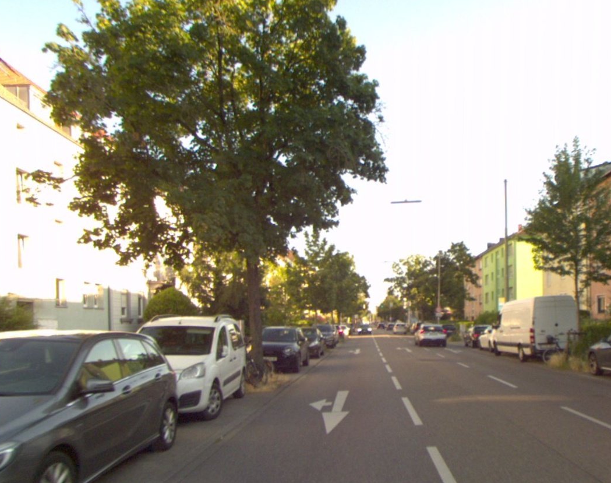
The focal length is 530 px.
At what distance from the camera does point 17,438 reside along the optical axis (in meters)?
4.09

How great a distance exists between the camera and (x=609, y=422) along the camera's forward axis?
7623mm

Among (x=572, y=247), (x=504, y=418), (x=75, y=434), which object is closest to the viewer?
(x=75, y=434)

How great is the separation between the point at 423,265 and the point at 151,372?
62.3 meters

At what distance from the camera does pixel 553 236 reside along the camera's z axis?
16.9 m

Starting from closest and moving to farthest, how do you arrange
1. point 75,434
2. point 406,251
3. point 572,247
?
point 75,434 < point 572,247 < point 406,251

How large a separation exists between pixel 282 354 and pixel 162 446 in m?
10.6

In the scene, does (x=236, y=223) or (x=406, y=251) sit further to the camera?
(x=406, y=251)

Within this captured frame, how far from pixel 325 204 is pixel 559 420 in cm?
666

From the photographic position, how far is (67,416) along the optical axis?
4.83m

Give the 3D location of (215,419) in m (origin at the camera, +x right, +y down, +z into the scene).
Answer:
(-1.49, 3.02, 8.84)

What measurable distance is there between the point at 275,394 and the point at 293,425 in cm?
413

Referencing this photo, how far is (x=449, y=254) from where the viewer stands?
5416 cm

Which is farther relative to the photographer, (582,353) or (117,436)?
(582,353)

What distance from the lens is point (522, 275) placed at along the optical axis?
61.8 m

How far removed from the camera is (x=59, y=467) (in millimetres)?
4346

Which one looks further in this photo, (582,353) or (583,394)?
(582,353)

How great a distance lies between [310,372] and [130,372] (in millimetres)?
12929

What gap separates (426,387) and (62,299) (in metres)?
20.7

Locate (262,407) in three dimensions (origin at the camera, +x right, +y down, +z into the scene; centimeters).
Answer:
(-86, 347, 1086)

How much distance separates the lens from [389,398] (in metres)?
10.9

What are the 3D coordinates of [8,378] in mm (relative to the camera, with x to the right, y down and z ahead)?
(-2587, 1231, 4890)

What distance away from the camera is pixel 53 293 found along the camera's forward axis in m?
25.9
